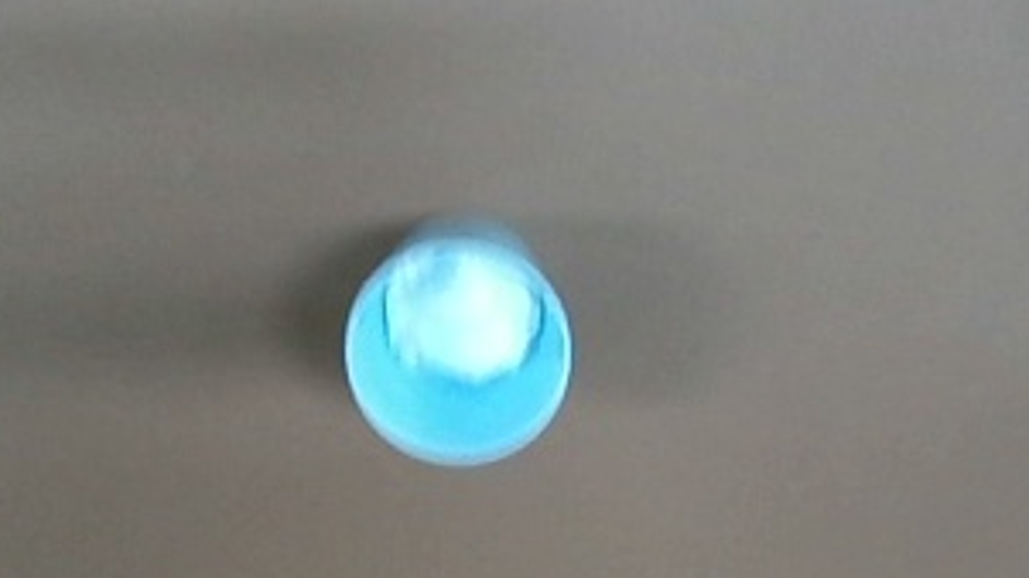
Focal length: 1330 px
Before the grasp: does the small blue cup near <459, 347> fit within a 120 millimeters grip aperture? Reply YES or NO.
YES
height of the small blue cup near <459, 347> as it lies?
67 millimeters
